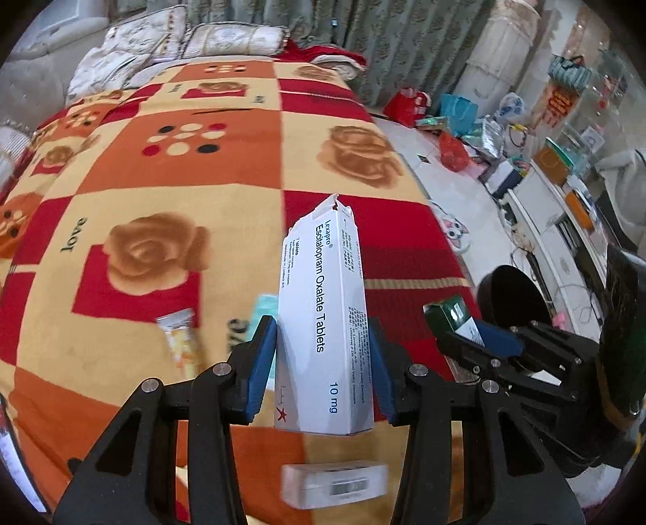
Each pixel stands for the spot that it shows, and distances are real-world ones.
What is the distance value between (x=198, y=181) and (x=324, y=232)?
240 mm

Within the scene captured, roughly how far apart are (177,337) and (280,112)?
0.45m

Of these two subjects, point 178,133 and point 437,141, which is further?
point 437,141

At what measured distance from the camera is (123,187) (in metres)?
0.25

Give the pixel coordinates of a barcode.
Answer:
[335,487]

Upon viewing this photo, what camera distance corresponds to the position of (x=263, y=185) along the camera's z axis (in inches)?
11.82

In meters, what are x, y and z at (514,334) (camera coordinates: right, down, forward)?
(0.145, 0.052, 0.138)

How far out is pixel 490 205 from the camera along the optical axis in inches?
57.06

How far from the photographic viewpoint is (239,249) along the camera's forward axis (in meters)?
0.24

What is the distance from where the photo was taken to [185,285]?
207 millimetres

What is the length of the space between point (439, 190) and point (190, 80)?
1.37 metres

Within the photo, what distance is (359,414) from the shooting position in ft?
0.28

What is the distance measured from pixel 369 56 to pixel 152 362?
7.356ft

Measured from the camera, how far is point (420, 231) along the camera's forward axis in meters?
0.32

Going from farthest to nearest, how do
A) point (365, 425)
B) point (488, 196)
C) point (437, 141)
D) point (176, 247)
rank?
point (437, 141) > point (488, 196) > point (176, 247) > point (365, 425)

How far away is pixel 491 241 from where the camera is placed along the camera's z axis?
1204 mm

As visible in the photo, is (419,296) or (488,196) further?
(488,196)

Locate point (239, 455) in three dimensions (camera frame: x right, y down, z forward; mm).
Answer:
(-60, 144, 139)
